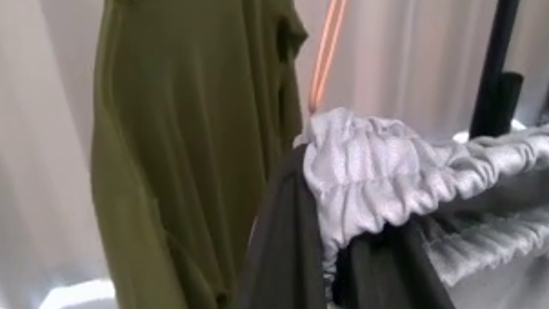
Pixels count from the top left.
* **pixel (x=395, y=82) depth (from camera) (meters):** 1.51
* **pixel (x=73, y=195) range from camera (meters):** 1.19
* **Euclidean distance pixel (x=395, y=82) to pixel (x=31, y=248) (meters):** 0.94
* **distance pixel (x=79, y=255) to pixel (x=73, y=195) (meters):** 0.16
